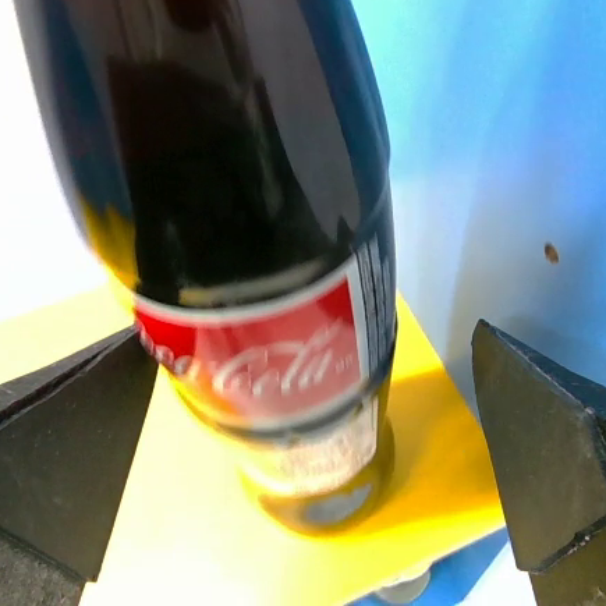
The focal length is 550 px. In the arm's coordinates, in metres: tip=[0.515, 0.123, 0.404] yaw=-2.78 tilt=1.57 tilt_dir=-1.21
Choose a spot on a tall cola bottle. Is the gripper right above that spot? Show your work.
Tall cola bottle: pixel (252, 216)
Where the gripper would land: (346, 480)
Offset right in the image ≈ 0.000 m
Offset up in the image ≈ -0.020 m (measured parallel to the ground, though from here the point appears above the landing spot)
Image right, in the arm's axes = (cos(yaw), sin(yaw)) = (cos(-2.78), sin(-2.78)) = (-0.935, -0.354)
Image up, in the arm's axes = (-sin(yaw), cos(yaw)) = (0.354, -0.935)
Move = offset right · image right + offset up · image up = 0.000 · (-0.935, -0.354) + (-0.020) · (0.354, -0.935) = (-0.007, 0.019) m
Target = tip + move = (0.515, 0.123) + (-0.007, 0.019) = (0.508, 0.142) m
Distance to move = √((-0.007)² + 0.019²) = 0.02025 m
Lined up (within 0.02 m)? 0.02025 ≥ 0.02, so no
